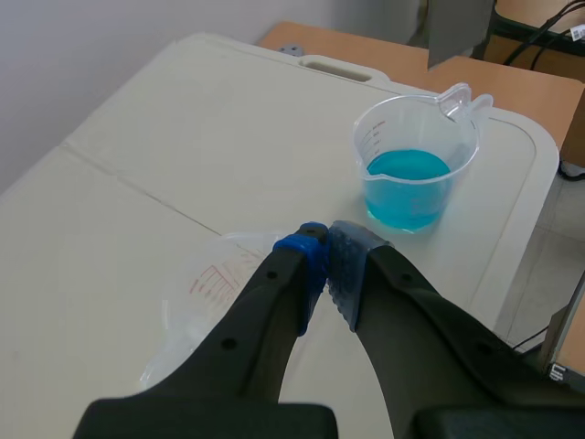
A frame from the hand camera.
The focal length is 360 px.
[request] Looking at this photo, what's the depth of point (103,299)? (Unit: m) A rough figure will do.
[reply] About 0.35 m
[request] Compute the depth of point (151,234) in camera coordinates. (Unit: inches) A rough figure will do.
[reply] About 15 in
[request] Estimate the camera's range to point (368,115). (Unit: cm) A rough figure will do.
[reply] About 30 cm
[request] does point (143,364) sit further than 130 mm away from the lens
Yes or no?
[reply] Yes
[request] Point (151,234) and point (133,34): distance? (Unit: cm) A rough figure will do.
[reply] About 47 cm
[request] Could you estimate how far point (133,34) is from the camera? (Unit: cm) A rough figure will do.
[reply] About 65 cm
